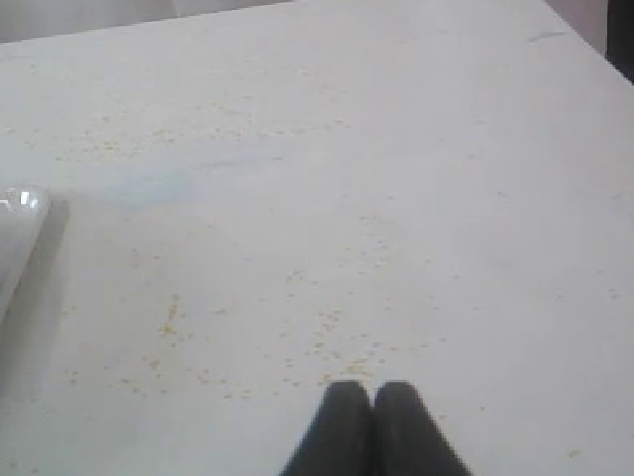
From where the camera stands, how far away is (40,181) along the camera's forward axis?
0.499 meters

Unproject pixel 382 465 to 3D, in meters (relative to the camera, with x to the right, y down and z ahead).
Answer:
(0.008, 0.026, 0.091)

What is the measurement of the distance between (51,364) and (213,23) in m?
0.396

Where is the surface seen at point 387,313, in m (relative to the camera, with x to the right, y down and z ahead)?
(0.033, 0.035, 0.362)

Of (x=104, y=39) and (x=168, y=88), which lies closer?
(x=168, y=88)

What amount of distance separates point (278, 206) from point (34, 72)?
0.303m

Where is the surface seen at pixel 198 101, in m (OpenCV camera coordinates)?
(-0.083, -0.097, 0.562)

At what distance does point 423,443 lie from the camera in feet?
0.310

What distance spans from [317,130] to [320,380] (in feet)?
0.716

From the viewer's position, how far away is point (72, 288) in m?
0.408

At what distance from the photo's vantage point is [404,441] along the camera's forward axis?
3.75 inches

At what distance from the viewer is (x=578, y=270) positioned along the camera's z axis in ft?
1.208

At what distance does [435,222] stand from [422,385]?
11.4 cm

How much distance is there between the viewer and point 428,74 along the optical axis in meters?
0.553

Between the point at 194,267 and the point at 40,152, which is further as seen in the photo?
the point at 40,152

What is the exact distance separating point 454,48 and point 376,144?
0.142 meters

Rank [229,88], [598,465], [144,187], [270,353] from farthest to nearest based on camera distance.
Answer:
[229,88] > [144,187] > [270,353] > [598,465]

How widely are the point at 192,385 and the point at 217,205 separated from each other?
0.452 ft

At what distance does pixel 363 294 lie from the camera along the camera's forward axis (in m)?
0.374

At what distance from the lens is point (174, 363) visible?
14.00 inches

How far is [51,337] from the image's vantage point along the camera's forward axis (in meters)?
0.380

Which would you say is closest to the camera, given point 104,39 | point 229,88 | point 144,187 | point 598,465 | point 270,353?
point 598,465

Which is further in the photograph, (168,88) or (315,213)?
(168,88)
